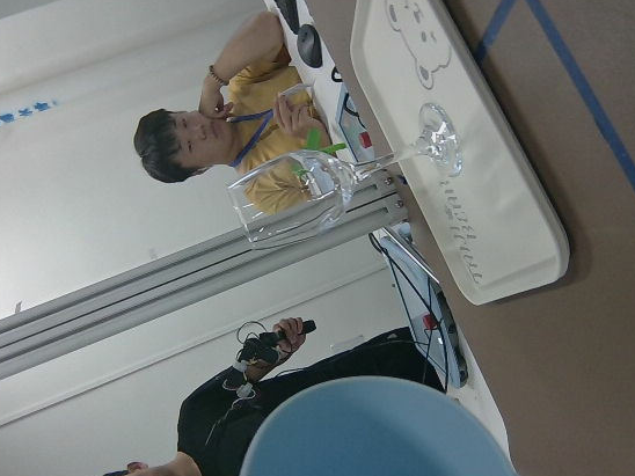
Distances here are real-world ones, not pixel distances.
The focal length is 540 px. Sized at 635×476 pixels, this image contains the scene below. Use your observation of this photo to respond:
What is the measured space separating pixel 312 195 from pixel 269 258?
21.5 cm

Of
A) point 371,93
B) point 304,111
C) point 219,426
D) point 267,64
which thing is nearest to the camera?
point 371,93

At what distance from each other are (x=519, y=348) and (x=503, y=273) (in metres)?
0.085

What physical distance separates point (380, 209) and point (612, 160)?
1.251 feet

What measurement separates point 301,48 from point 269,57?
33.7 cm

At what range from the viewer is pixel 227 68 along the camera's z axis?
1474 mm

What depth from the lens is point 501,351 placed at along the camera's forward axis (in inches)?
21.79

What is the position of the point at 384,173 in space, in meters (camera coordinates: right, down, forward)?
(0.083, -0.081, 0.668)

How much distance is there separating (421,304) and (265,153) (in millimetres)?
704

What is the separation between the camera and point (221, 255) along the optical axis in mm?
640

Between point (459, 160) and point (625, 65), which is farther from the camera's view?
point (459, 160)

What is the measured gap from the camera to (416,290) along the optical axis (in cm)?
105.3

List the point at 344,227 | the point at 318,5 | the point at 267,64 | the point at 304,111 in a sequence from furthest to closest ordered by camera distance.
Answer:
the point at 267,64, the point at 304,111, the point at 318,5, the point at 344,227

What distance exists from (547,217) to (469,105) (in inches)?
4.41

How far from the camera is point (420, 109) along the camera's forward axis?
50.8cm

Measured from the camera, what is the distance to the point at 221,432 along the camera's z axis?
3.897ft

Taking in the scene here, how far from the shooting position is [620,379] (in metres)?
0.360

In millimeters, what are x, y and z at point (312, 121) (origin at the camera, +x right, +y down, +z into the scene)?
(-13, -299, 1384)

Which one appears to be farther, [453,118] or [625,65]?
[453,118]

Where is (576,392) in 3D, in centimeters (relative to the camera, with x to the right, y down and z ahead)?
(20.9, 12.5, 42.7)

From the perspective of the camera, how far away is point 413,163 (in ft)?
1.892

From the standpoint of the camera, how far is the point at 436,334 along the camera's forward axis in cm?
105.3

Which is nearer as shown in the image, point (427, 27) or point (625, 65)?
point (625, 65)
